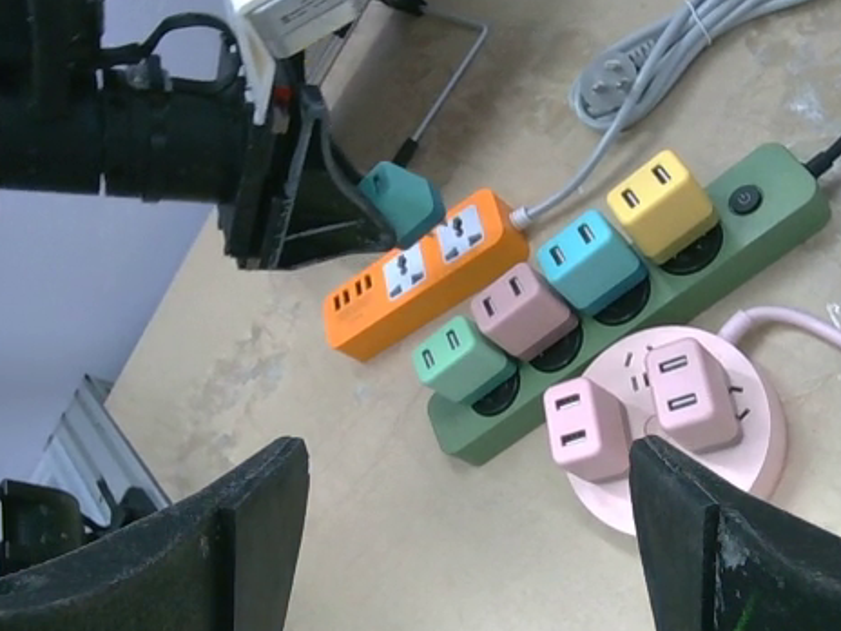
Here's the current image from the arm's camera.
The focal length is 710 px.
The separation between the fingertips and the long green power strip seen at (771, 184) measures 280 mm.
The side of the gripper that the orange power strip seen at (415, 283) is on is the left.
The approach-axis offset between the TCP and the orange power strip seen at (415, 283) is 268 mm.
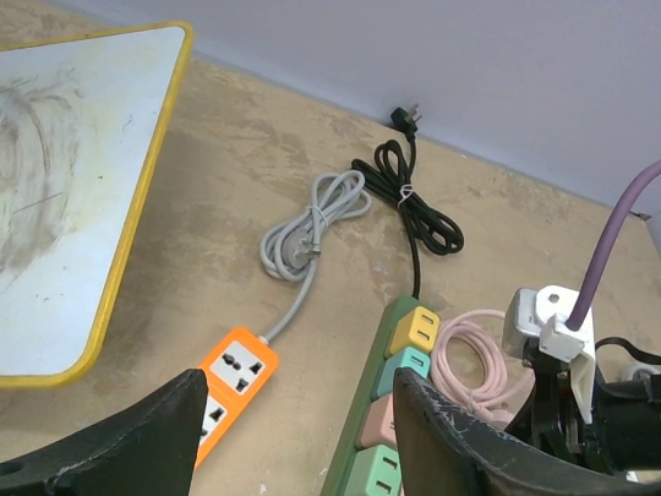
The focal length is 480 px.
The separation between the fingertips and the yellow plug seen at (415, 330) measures 275 mm.
